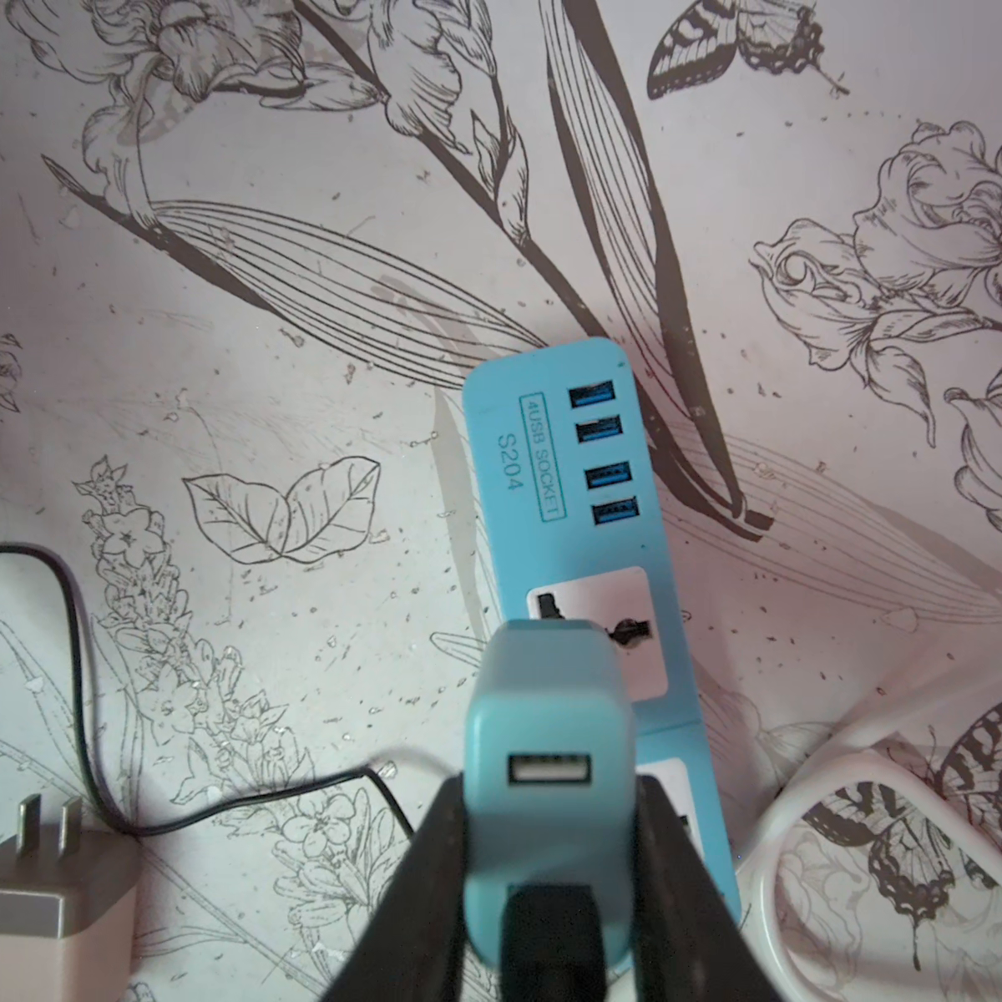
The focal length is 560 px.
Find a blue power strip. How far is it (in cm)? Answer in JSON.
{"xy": [571, 506], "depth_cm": 15.6}
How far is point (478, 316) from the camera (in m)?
0.190
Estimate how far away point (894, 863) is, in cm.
18.0
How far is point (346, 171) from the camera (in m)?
0.193
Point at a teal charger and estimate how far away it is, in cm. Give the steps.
Location: (549, 753)
Opposite edges: (463, 792), (635, 792)
Size in pixels = 635 − 463 = 172 px
Real size ≈ 2.6 cm
Depth = focal length × real size / size in pixels = 560 × 2.6 / 172 = 8.5 cm
